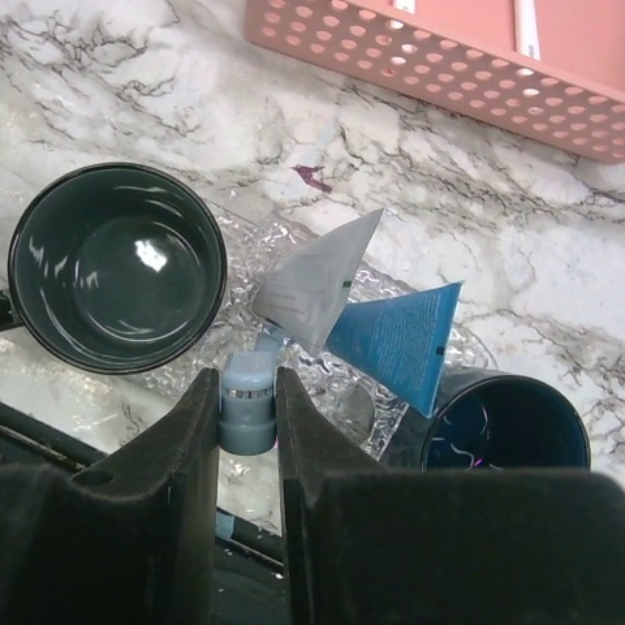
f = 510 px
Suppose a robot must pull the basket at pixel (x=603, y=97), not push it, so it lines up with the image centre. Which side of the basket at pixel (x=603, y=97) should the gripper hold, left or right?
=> left
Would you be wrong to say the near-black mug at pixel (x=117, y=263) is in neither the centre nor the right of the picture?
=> no
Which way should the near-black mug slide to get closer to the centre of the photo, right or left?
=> right
